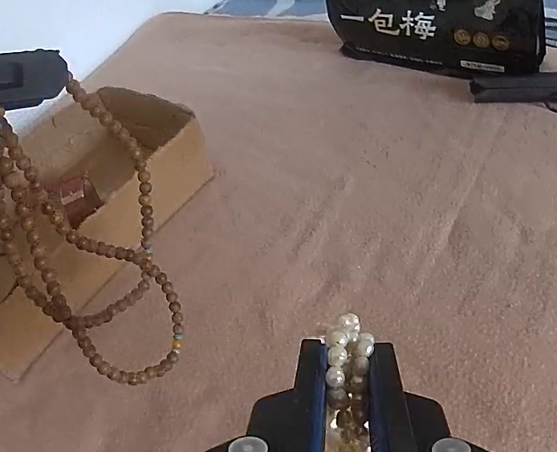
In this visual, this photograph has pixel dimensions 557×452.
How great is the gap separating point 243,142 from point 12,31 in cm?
37.5

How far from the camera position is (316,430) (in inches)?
3.43

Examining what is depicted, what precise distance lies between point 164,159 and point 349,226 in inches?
5.93

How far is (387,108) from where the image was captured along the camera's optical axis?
46.1 centimetres

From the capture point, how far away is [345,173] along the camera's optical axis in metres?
0.404

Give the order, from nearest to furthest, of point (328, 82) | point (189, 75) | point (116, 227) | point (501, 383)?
point (501, 383) → point (116, 227) → point (328, 82) → point (189, 75)

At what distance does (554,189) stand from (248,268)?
24.5 centimetres

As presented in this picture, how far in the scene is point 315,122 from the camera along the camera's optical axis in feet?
1.526

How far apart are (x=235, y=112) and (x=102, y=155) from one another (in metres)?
0.146

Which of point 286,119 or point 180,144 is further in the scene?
point 286,119

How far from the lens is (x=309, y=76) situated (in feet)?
1.741

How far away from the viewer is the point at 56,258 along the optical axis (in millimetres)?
316

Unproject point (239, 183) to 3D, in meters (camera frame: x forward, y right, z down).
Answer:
(0.420, -0.033, -0.036)

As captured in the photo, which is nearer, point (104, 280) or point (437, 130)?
point (104, 280)

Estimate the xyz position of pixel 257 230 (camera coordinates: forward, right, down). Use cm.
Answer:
(37.7, -1.6, 0.3)

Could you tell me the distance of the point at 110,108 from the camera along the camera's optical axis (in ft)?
1.604

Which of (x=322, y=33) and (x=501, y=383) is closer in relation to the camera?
(x=501, y=383)

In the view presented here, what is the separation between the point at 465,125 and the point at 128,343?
0.339m

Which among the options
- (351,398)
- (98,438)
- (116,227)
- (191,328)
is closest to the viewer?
(351,398)

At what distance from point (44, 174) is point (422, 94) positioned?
0.391 metres

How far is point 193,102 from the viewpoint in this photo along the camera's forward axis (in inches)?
21.20

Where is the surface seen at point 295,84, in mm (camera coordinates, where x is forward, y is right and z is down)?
(523, 17, -154)

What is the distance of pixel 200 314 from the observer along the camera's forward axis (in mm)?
331
